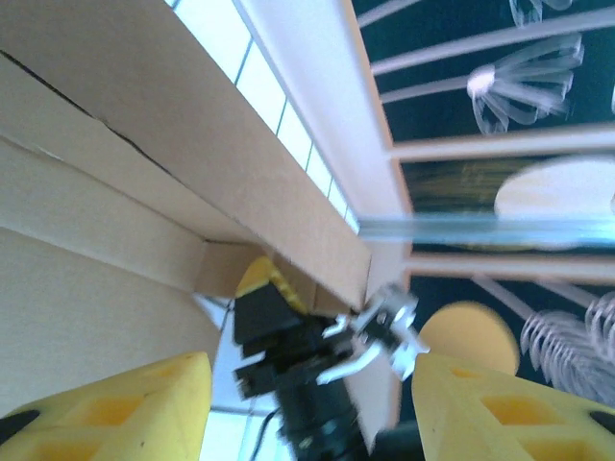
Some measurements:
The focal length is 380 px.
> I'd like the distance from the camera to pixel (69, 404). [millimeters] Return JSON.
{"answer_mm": 66}
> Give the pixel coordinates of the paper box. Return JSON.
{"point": [106, 192]}
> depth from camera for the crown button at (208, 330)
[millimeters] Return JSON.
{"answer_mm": null}
